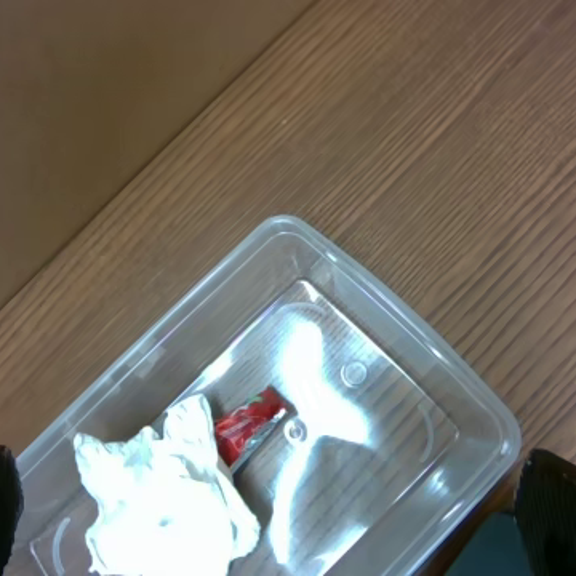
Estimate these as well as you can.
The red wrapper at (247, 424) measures 0.028 m across.
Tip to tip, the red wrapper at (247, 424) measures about 0.055 m.
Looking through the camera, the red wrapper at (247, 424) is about 0.338 m away.
